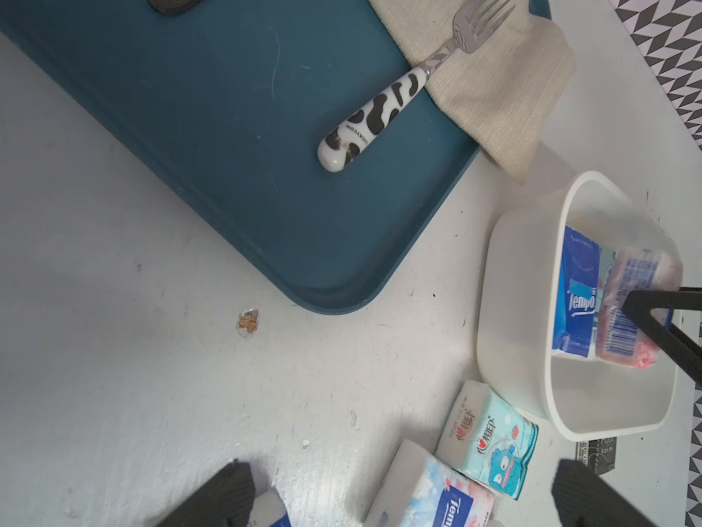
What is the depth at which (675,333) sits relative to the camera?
0.205m

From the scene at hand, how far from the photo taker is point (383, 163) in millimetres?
193

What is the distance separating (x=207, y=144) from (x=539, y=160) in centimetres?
27.3

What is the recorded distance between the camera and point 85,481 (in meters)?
0.128

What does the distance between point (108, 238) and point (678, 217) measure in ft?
2.389

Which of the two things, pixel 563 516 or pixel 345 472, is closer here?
pixel 563 516

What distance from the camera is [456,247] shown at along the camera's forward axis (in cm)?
22.6

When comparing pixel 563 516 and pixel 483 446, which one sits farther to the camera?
pixel 483 446

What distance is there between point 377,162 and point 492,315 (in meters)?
0.126

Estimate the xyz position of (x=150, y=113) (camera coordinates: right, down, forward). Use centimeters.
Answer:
(-7.9, -5.5, 14.1)

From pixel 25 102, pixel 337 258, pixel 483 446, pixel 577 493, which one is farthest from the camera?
pixel 483 446

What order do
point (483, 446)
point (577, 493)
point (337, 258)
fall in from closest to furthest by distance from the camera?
point (577, 493) → point (337, 258) → point (483, 446)

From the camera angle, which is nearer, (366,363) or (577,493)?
(577,493)

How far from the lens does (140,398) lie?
137 mm

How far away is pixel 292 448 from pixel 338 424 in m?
0.027

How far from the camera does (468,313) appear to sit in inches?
9.06

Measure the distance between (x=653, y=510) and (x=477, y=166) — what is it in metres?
0.604

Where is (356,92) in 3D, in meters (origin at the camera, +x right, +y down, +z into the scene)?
(0.005, -0.089, 0.185)

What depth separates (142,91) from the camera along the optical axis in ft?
0.458

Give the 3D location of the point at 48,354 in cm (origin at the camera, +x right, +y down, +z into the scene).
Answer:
(-10.7, 3.1, 12.6)

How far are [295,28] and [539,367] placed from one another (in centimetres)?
21.9

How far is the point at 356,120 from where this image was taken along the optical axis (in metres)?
0.171

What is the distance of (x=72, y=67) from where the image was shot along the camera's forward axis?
13.0 cm
